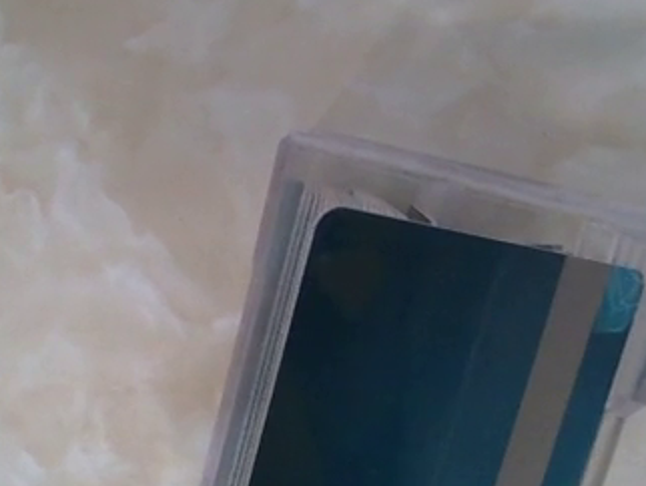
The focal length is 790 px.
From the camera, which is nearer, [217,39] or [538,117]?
[538,117]

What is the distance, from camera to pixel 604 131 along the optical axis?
0.529ft

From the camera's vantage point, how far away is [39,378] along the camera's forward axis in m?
0.220

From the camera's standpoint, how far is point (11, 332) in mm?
224

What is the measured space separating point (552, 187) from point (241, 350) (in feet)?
0.267

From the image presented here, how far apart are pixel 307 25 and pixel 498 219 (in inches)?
2.49

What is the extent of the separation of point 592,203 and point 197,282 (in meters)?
0.094

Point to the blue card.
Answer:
[428, 402]

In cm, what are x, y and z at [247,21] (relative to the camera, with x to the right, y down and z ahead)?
(-1.9, -5.4, 19.3)

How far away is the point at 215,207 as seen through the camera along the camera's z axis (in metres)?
0.196

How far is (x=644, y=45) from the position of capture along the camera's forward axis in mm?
158

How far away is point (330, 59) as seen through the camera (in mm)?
184

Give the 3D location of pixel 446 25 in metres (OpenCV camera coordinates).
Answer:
(0.026, -0.047, 0.174)

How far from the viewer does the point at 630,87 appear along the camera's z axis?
159 mm

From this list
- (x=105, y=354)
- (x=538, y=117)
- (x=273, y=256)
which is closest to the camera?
(x=538, y=117)

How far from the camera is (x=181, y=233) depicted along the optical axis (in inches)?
7.89

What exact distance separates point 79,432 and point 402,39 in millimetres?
135

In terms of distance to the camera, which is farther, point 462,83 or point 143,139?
point 143,139
